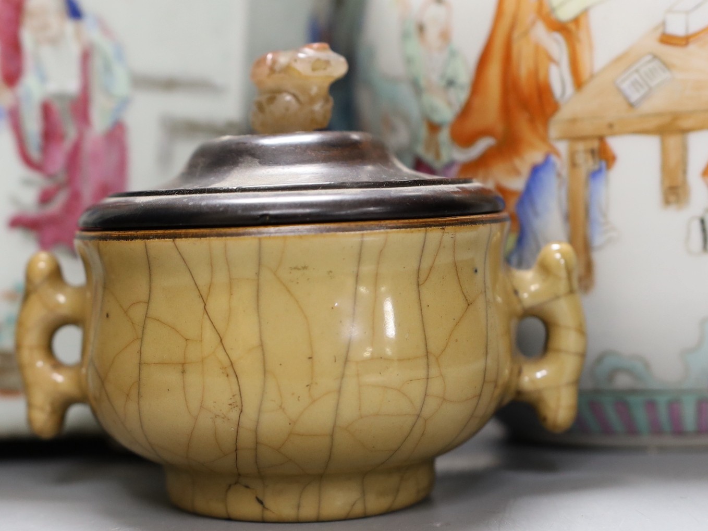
(1) I'm wondering whether the carved stone finial seen at x=295, y=89 is less wide than 1 cm. Answer yes or no.
Solution: no
(2) How long is the yellow glazed lug handle seen at x=37, y=343 physically, in centimetres? Leave out the unit.
Solution: 4.7
(3) What's the spatial distance between the yellow glazed lug handle seen at x=37, y=343 and the carved stone finial seen at x=295, y=89, in centimetres? Leave out the unit.
Solution: 9.4
(4) How wide does the hand have to open to take the yellow glazed lug handle seen at x=37, y=343, in centimetres? Leave out the unit.
Solution: 1.8
